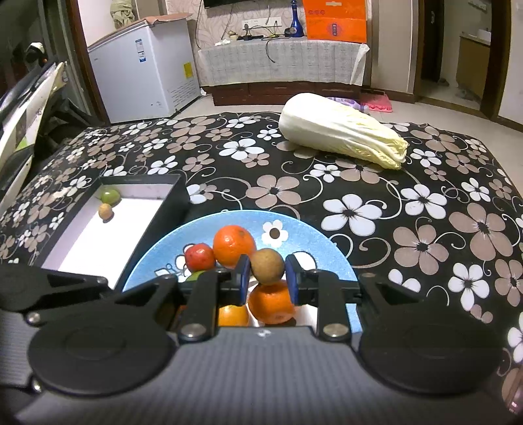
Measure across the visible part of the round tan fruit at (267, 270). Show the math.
Physical span ≈ 2.1 cm
Edges: (265, 248), (269, 283)
Span in pixels = sqrt((269 - 265)^2 + (283 - 248)^2) = 35 px
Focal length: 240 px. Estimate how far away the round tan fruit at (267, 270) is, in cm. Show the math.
Depth = focal length * physical span / span in pixels = 240 * 2.1 / 35 = 14.4 cm
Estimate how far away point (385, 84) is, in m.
1.685
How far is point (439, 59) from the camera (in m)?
2.060
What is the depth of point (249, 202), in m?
0.305
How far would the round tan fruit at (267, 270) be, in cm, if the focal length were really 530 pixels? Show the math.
Depth = focal length * physical span / span in pixels = 530 * 2.1 / 35 = 31.8 cm
